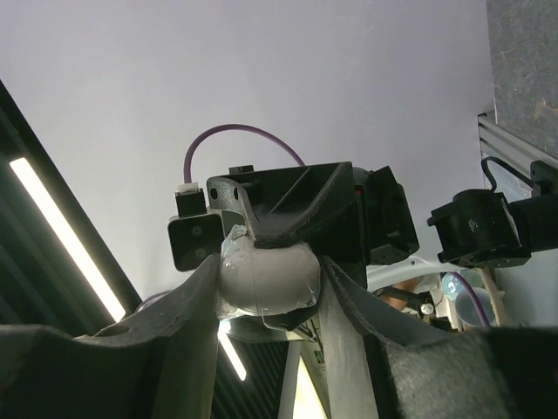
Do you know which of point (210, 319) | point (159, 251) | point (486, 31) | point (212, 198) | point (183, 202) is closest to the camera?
point (210, 319)

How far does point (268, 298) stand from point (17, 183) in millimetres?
2032

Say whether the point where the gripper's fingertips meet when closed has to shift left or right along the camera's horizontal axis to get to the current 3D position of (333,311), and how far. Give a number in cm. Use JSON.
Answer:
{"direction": "right", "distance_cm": 1.8}

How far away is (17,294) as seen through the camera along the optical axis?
1.708 metres

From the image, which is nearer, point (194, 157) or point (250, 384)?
point (194, 157)

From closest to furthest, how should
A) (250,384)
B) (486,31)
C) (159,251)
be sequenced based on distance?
(486,31) → (159,251) → (250,384)

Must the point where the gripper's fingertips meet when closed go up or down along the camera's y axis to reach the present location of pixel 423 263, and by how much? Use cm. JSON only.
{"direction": "down", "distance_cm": 4.5}

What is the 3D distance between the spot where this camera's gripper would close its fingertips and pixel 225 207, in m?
0.082

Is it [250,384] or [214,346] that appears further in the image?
[250,384]

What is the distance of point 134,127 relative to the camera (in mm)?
733

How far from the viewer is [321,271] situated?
0.403 ft

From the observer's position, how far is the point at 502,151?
0.559 metres

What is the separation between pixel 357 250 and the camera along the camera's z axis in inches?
7.74

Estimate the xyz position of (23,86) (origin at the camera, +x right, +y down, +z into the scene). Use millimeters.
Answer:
(-540, -263, 718)

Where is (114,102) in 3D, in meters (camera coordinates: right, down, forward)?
(-0.342, -0.226, 0.711)

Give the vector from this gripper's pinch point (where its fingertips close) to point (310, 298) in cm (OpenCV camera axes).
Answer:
(1.4, 1.2, -2.2)

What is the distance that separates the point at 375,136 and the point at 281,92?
0.681 feet

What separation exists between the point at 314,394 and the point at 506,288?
5345 millimetres

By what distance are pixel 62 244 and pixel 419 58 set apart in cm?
180.2

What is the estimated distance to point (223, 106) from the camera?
2.266ft

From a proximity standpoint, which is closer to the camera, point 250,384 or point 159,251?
point 159,251

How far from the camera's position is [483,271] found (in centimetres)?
74.7

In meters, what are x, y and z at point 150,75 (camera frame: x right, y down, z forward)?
(-0.254, -0.269, 0.678)

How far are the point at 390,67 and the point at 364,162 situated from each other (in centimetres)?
18.8

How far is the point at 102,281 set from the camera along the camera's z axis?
184.7 cm

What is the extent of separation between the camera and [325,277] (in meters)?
0.115

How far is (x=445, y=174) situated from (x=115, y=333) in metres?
0.744
